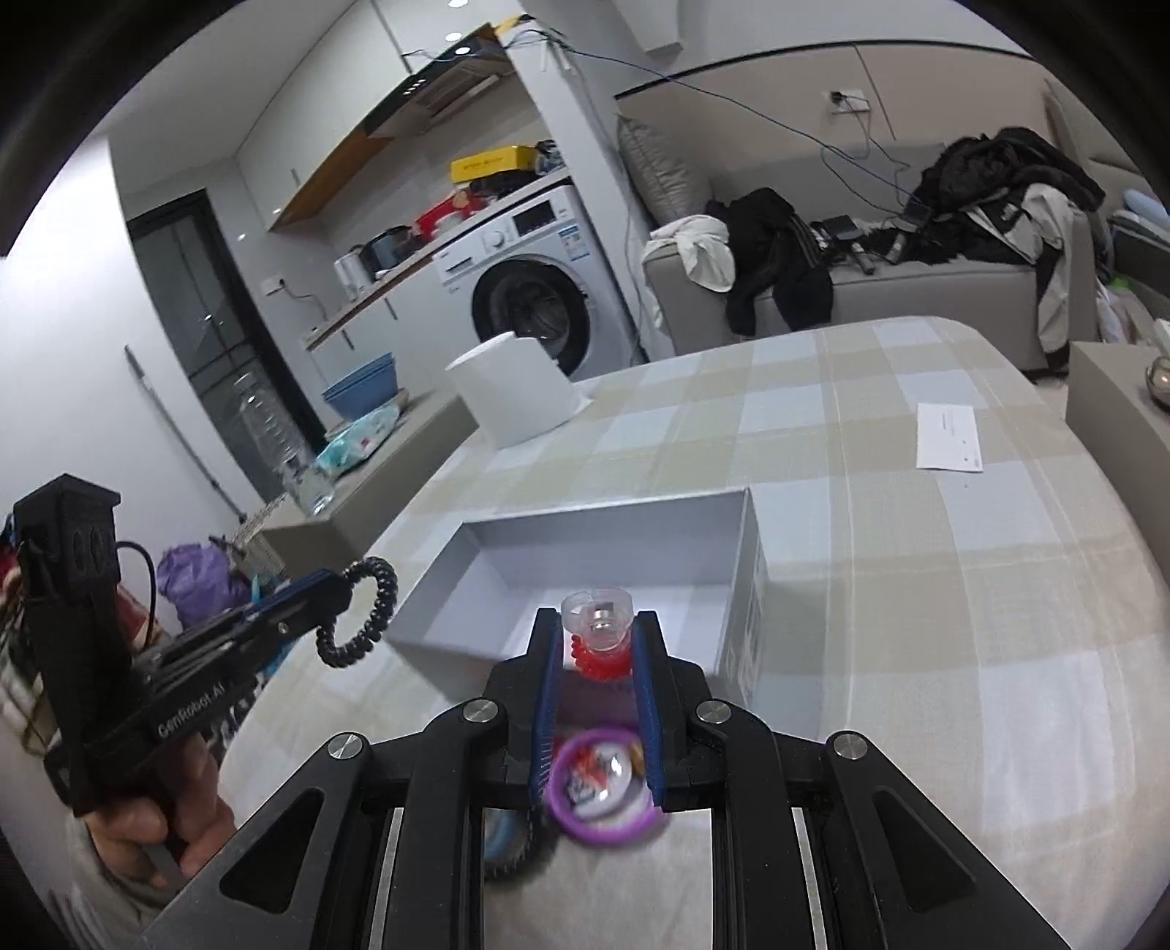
Question: Would getting the white paper roll to the paper slip involve moving it closer to the camera or farther from the camera?
Answer: Closer.

Question: which way would the paper slip have to go, left or right, to be in the middle of the frame horizontally?
Answer: Left.

Question: Is the white paper roll over 200 mm wide? True or false?
Answer: False.

Question: Relative to the white paper roll, is the paper slip on the left or the right in the image?
Answer: Right.

